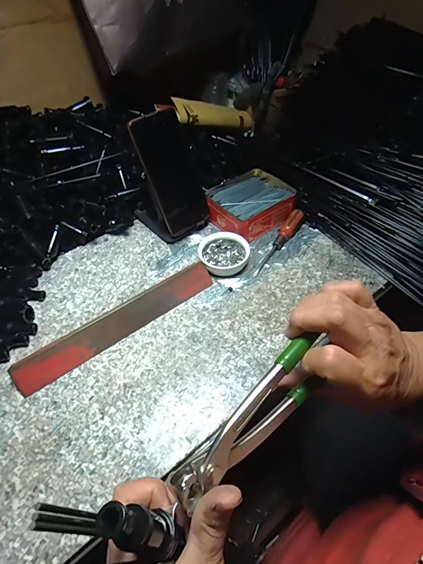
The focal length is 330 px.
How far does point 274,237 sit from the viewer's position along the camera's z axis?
0.520 m

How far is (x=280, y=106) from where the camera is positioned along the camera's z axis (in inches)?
27.23

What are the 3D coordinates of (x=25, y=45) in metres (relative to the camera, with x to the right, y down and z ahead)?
(-0.303, -0.386, 0.537)

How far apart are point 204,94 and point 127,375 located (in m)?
0.621

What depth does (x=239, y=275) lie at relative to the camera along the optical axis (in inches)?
18.66

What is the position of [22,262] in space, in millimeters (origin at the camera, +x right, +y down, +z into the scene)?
(-275, -28, 478)

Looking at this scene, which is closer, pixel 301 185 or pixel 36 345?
pixel 36 345

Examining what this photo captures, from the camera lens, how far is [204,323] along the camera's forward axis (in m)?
0.418

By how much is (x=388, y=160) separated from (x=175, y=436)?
525 millimetres

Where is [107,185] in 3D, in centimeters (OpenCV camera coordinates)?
(-17.3, -15.9, 54.5)

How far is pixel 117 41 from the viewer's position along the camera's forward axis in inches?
20.54

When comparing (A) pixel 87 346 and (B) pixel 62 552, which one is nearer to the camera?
(B) pixel 62 552

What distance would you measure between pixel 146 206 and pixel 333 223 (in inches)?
12.05

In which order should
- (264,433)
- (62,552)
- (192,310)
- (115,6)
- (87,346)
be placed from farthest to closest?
(115,6), (192,310), (87,346), (62,552), (264,433)

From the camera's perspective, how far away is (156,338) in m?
0.406

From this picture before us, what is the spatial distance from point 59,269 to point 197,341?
247 mm

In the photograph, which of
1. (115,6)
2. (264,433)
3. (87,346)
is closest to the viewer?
(264,433)

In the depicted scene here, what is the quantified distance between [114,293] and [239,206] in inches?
9.14

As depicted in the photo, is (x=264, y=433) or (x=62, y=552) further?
(x=62, y=552)

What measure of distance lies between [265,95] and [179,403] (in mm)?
640

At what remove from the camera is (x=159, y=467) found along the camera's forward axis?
1.022ft

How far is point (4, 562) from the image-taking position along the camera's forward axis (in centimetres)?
26.8

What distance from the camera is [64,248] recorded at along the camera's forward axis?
51.6cm
